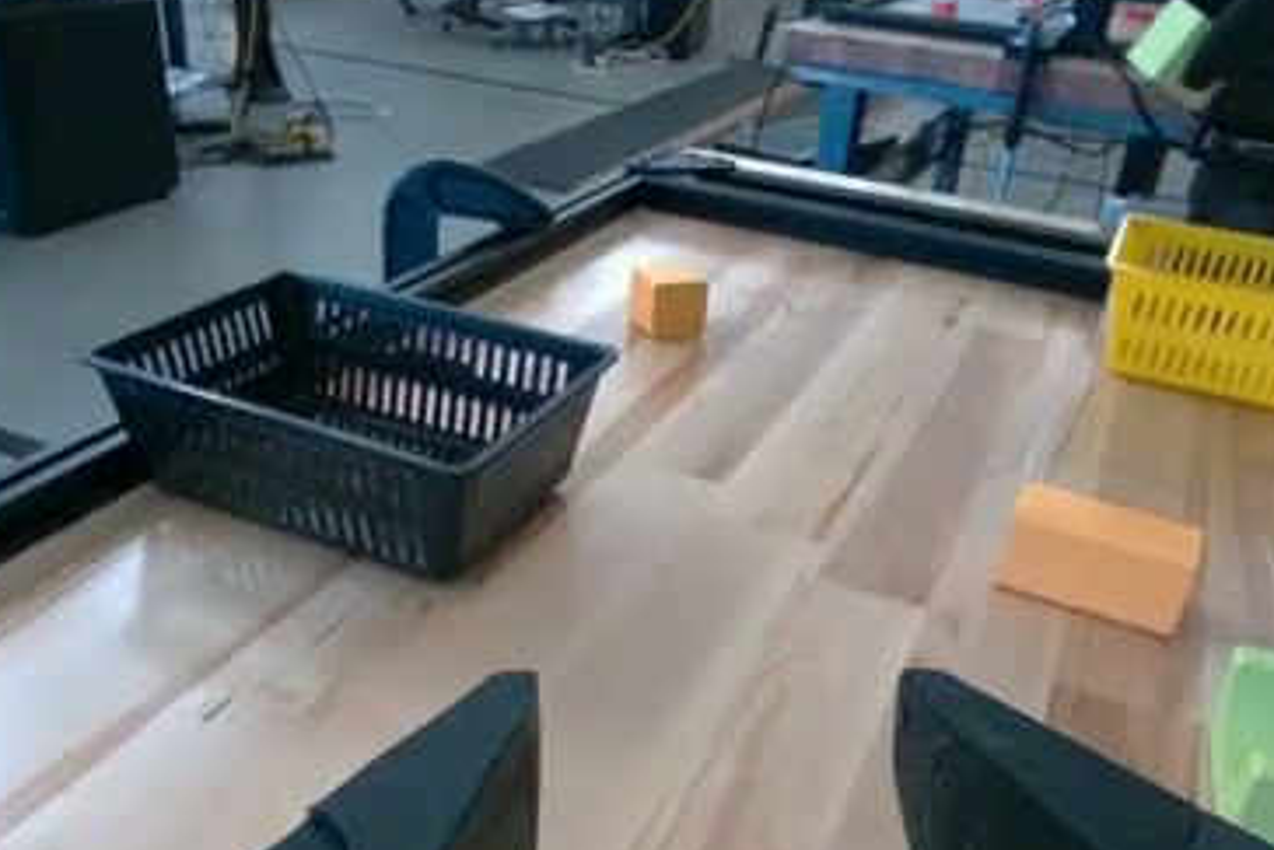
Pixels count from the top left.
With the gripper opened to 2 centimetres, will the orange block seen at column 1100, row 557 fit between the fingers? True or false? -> false
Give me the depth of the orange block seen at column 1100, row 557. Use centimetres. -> ~37.9 centimetres
